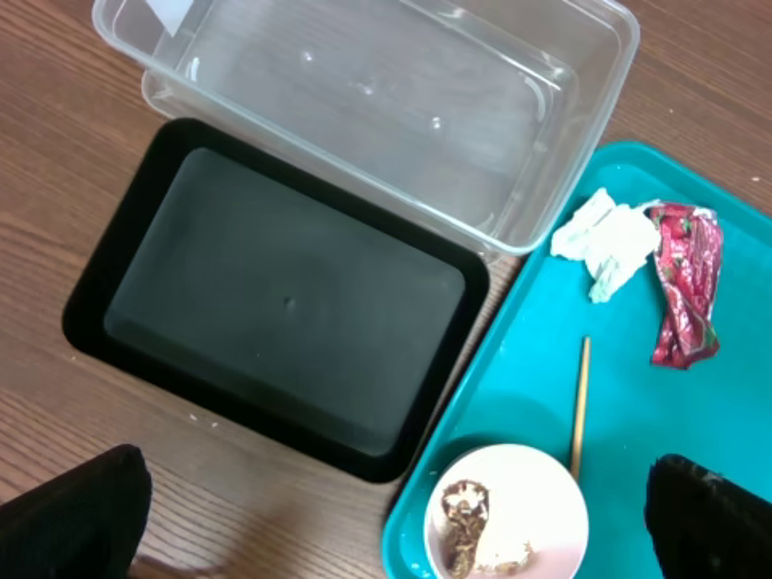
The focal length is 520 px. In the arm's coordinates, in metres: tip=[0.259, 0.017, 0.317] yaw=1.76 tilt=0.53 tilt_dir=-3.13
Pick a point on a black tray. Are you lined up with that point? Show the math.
Black tray: at (272, 298)
Spot straight below the gripper: (354, 361)
Error right in the picture ≈ -0.066 m
Error up in the picture ≈ 0.049 m
Picture right, in the arm's axes = (cos(yaw), sin(yaw)) = (cos(1.76), sin(1.76)) = (-0.188, 0.982)
Picture up, in the arm's axes = (-sin(yaw), cos(yaw)) = (-0.982, -0.188)
Move = error right · picture right + error up · picture up = -0.066 · (-0.188, 0.982) + 0.049 · (-0.982, -0.188) = (-0.036, -0.074) m
Goal = tip + move = (0.259, 0.017) + (-0.036, -0.074) = (0.223, -0.057) m
Distance to move = √((-0.036)² + (-0.074)²) = 0.082 m
Lined up (within 0.02 m)? 0.082 ≥ 0.02, so no
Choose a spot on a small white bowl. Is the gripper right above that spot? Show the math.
Small white bowl: at (536, 500)
Spot straight below the gripper: (354, 361)
Error right in the picture ≈ 0.139 m
Error up in the picture ≈ -0.105 m
Picture right, in the arm's axes = (cos(yaw), sin(yaw)) = (cos(1.76), sin(1.76)) = (-0.188, 0.982)
Picture up, in the arm's axes = (-sin(yaw), cos(yaw)) = (-0.982, -0.188)
Move = error right · picture right + error up · picture up = 0.139 · (-0.188, 0.982) + (-0.105) · (-0.982, -0.188) = (0.077, 0.156) m
Goal = tip + move = (0.259, 0.017) + (0.077, 0.156) = (0.336, 0.173) m
Distance to move = √(0.077² + 0.156²) = 0.174 m
Lined up (within 0.02 m)? 0.174 ≥ 0.02, so no
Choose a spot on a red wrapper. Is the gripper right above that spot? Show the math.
Red wrapper: at (690, 251)
Spot straight below the gripper: (354, 361)
Error right in the picture ≈ 0.269 m
Error up in the picture ≈ 0.091 m
Picture right, in the arm's axes = (cos(yaw), sin(yaw)) = (cos(1.76), sin(1.76)) = (-0.188, 0.982)
Picture up, in the arm's axes = (-sin(yaw), cos(yaw)) = (-0.982, -0.188)
Move = error right · picture right + error up · picture up = 0.269 · (-0.188, 0.982) + 0.091 · (-0.982, -0.188) = (-0.140, 0.247) m
Goal = tip + move = (0.259, 0.017) + (-0.140, 0.247) = (0.119, 0.264) m
Distance to move = √((-0.140)² + 0.247²) = 0.284 m
Lined up (within 0.02 m)? 0.284 ≥ 0.02, so no
